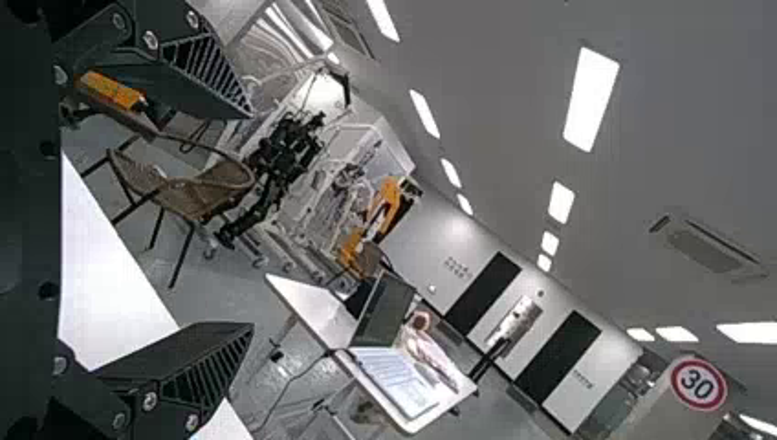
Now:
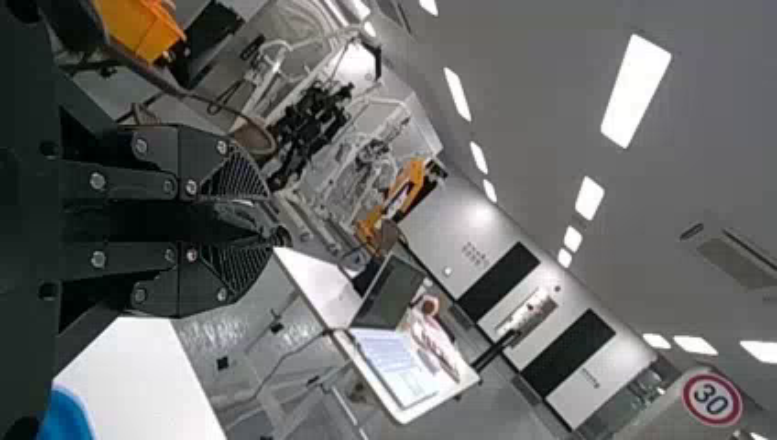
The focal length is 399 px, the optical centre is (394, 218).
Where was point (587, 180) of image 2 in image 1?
[557, 186]
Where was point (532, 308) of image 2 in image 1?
[518, 316]
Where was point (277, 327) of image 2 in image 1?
[277, 355]
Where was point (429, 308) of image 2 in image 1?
[421, 324]
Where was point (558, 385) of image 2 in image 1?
[552, 390]
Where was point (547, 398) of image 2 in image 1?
[543, 404]
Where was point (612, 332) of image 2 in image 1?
[598, 331]
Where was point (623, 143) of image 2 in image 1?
[586, 148]
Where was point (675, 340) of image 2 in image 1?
[658, 331]
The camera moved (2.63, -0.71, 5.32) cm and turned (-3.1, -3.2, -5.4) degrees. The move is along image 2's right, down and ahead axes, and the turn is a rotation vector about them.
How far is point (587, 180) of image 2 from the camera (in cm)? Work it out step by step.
In image 1: (557, 186)
Lens distortion: small
With the camera's turn undone = (557, 186) rotated by (3.1, 3.2, 5.4) degrees = (588, 180)
Disparity in x = 588 − 587 = 1 px, too small to triangulate
Estimated depth ≈ 468.7 cm
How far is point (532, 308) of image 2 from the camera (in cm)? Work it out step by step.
In image 1: (518, 316)
Lens distortion: small
With the camera's turn undone = (518, 316) rotated by (3.1, 3.2, 5.4) degrees = (532, 307)
Disparity in y = 307 − 308 = -1 px, too small to triangulate
Estimated depth ≈ 887.3 cm
